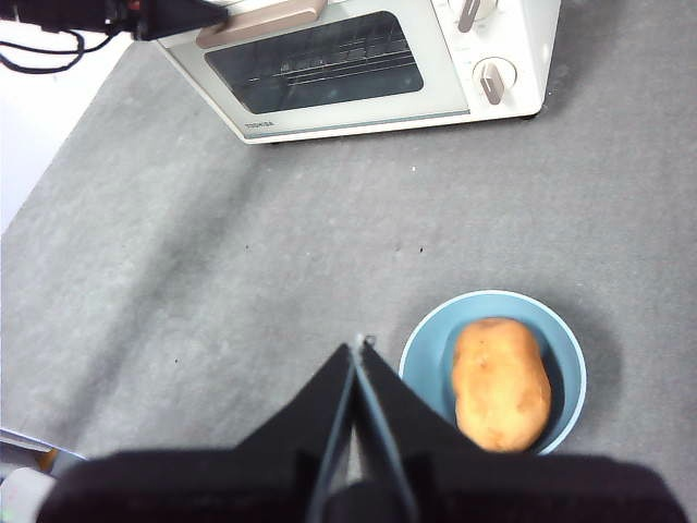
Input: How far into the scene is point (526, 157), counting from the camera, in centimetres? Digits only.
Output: 46.1
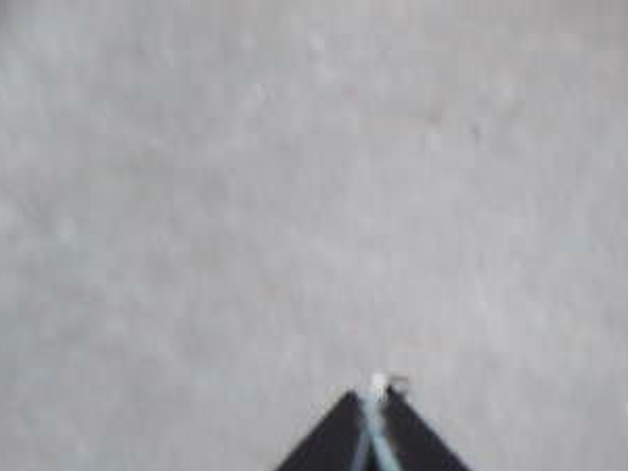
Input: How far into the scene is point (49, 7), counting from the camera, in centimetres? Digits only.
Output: 59.8
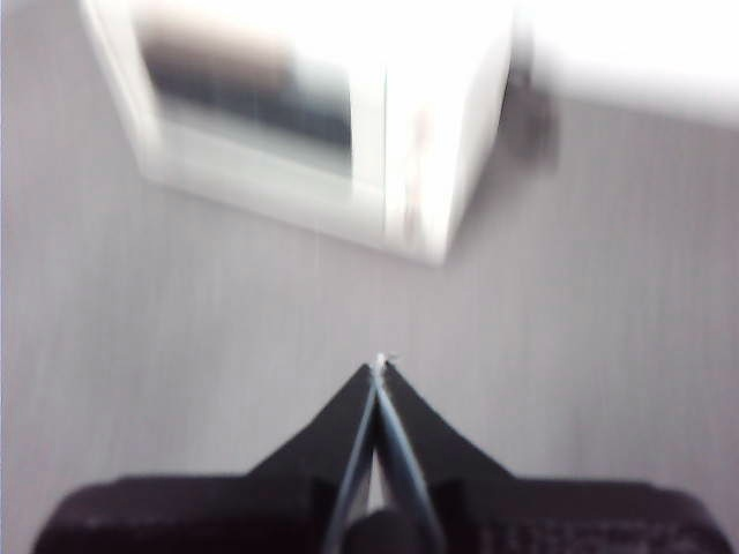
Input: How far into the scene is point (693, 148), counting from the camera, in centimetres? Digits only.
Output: 64.5
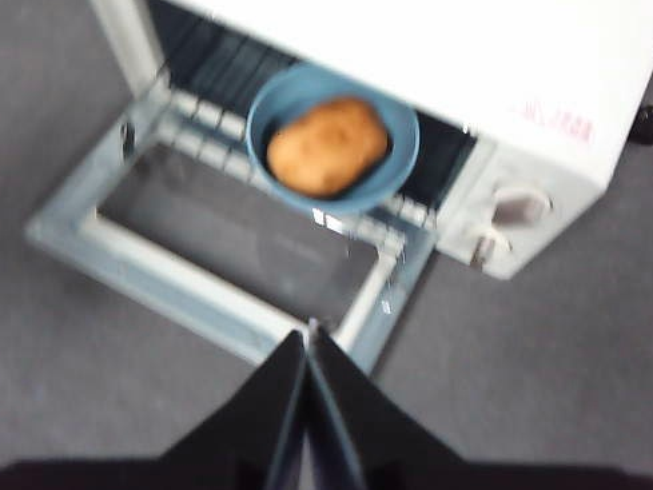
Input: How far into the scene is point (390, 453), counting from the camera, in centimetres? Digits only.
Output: 8.2
